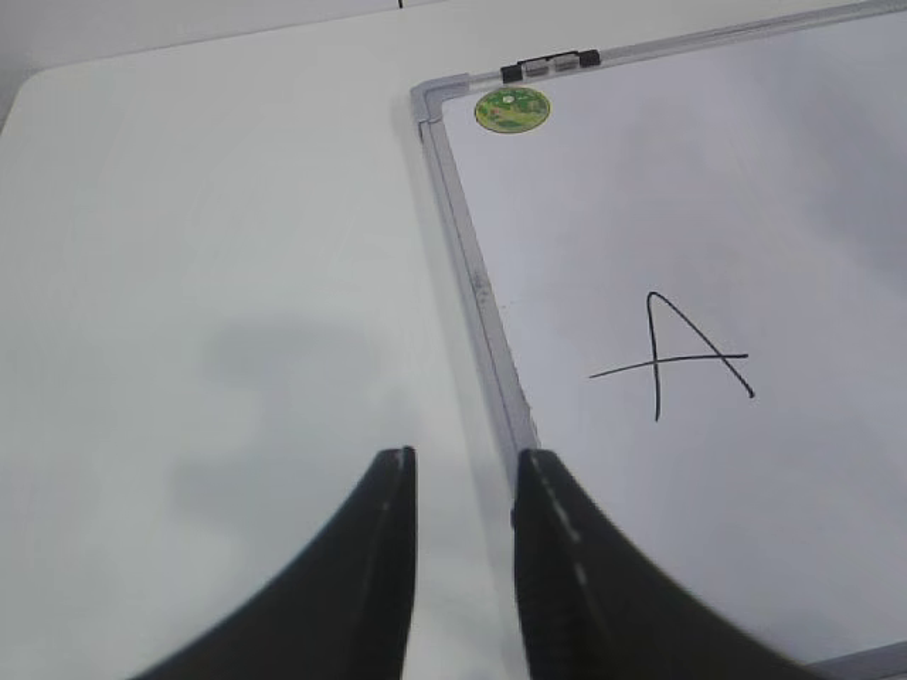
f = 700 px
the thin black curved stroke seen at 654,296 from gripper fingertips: 31.8 cm
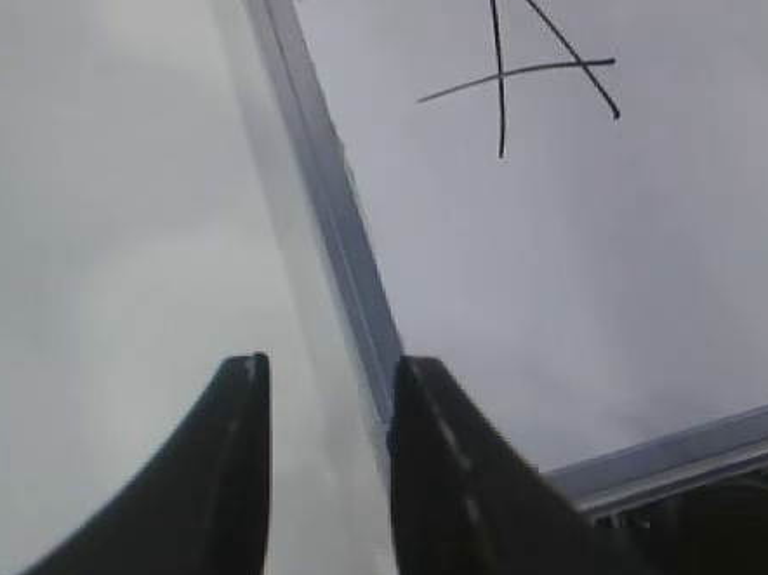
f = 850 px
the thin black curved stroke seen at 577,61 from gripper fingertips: 28.6 cm
